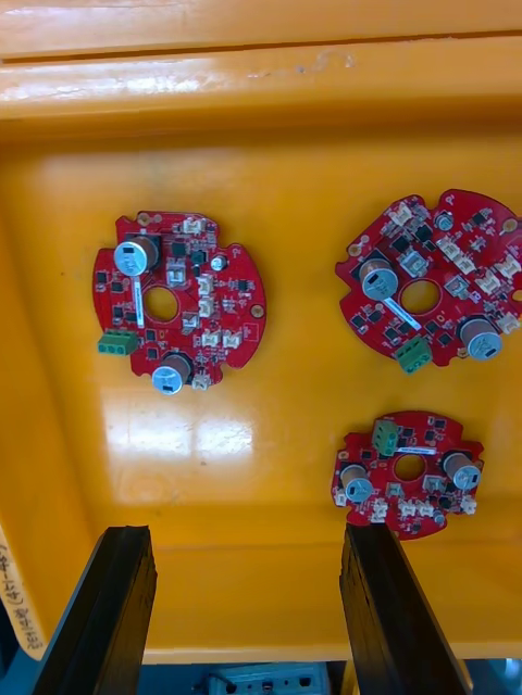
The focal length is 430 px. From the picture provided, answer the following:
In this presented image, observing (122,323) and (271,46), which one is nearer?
(271,46)

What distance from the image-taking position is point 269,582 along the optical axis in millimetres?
284

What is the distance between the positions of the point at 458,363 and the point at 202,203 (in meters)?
0.16

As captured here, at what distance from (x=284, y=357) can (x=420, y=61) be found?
0.15 m

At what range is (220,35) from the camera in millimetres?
123

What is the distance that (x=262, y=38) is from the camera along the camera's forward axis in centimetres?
12.3

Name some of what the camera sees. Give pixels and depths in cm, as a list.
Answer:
- boards (179, 301): 21.5 cm

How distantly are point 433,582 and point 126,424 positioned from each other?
0.734ft

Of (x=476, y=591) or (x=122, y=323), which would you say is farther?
(x=476, y=591)

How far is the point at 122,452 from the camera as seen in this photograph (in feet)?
0.89

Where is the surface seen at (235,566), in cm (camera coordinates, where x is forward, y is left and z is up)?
(29.4, 1.1, -15.9)

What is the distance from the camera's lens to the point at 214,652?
0.25 meters

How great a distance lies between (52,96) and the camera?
5.12 inches

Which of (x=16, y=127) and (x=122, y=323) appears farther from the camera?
(x=122, y=323)

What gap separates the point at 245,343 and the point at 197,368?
0.03 m

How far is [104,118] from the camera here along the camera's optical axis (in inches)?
5.48

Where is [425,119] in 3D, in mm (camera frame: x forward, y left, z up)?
(177, -73, 91)

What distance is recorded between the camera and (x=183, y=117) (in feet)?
0.48
